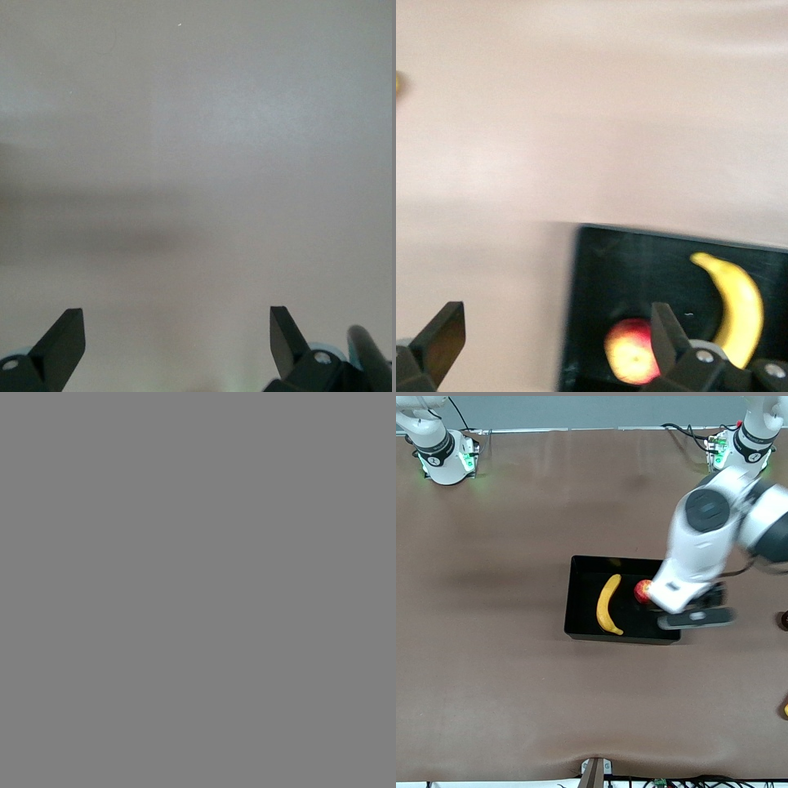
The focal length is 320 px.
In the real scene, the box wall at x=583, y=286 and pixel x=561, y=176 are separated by 16.1 cm, point to point.
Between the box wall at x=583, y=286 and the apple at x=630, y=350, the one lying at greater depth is the box wall.
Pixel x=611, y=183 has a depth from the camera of 45.0 cm.
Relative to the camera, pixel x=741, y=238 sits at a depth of 43.7 cm.
